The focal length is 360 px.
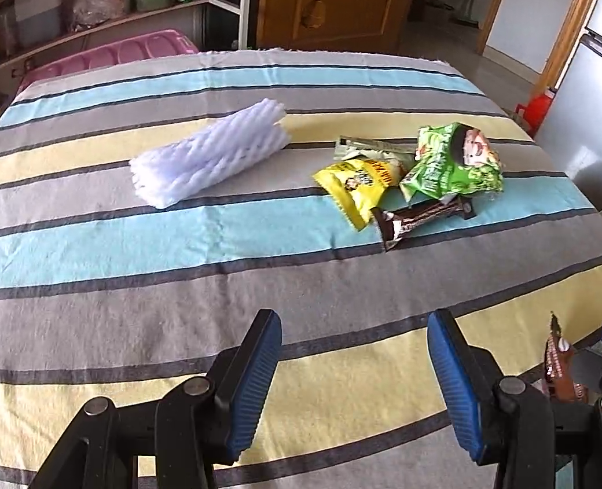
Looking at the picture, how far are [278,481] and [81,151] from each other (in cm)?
26.5

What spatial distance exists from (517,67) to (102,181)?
8.686 feet

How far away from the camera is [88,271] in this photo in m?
0.176

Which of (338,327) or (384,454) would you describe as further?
(338,327)

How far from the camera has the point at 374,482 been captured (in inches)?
4.78

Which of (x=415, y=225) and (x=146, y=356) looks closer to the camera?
(x=146, y=356)

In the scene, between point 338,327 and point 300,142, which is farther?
point 300,142

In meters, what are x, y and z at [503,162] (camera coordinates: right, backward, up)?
(0.180, -0.276, 0.073)

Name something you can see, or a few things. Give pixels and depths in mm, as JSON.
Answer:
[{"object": "striped tablecloth", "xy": [129, 260], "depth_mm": 184}, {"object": "green snack bag", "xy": [451, 161], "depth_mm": 204}, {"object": "white foam sleeve", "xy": [211, 161], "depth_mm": 209}, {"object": "yellow packet", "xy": [359, 184], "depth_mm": 211}, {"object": "dark bar wrapper", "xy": [418, 219], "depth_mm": 198}]

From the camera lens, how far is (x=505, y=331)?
170mm

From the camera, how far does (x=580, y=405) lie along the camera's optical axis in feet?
0.200

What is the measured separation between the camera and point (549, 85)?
98.8 cm

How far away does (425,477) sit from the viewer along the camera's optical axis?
12.2cm

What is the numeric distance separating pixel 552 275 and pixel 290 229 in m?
0.177

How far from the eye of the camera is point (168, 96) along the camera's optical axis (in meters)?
0.301

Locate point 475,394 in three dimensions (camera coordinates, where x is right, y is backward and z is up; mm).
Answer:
(39, -71, -36)

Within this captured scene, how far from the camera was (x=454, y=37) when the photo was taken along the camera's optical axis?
2.302 m

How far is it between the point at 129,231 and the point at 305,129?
0.158 metres
